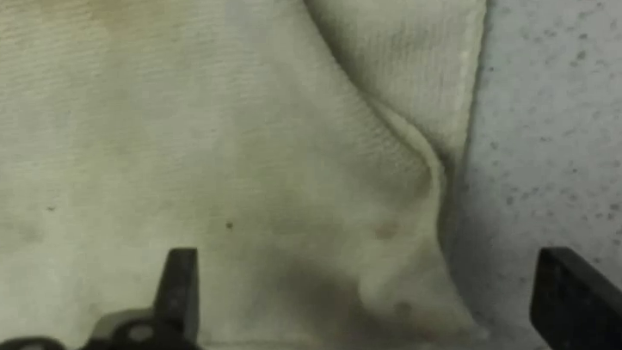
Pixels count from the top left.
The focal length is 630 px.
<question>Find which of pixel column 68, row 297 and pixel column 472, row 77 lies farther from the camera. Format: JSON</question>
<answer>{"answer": "pixel column 68, row 297"}</answer>
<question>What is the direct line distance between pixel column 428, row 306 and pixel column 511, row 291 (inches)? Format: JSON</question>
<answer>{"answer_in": 1.0}</answer>
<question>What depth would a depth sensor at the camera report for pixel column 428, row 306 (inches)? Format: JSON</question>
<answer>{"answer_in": 8.2}</answer>
